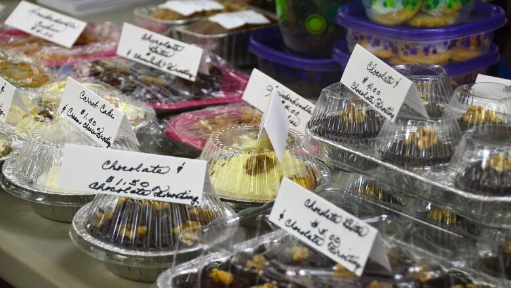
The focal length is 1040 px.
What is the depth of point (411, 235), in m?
0.770
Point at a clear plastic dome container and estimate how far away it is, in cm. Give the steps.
Position in the image: (144, 232)
Endpoints: (72, 239), (233, 215)
Size in the image = √((233 - 72)² + (239 - 215)²) = 163 px
Real size ≈ 12.4 cm
Depth = focal length · real size / size in the image = 1040 · 12.4 / 163 = 79.1 cm
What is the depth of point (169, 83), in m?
1.184
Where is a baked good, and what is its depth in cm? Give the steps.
Position in the image: (145, 222)
Endpoints: (85, 220), (215, 217)
Size in the image = √((215 - 85)² + (220 - 217)²) = 130 px
Real size ≈ 10.0 cm
Depth = focal length · real size / size in the image = 1040 · 10.0 / 130 = 80.0 cm
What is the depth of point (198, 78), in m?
1.199
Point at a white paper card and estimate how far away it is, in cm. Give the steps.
Position in the image: (132, 174)
Endpoints: (61, 166), (202, 182)
Size in the image = √((202 - 61)² + (182 - 166)²) = 142 px
Real size ≈ 10.8 cm
Depth = focal length · real size / size in the image = 1040 · 10.8 / 142 = 79.1 cm
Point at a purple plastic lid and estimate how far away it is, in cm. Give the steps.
Position in the image: (450, 68)
Endpoints: (332, 54), (496, 63)
Size in the image = √((496 - 332)² + (63 - 54)²) = 164 px
Real size ≈ 16.8 cm
Depth = focal length · real size / size in the image = 1040 · 16.8 / 164 = 106.5 cm
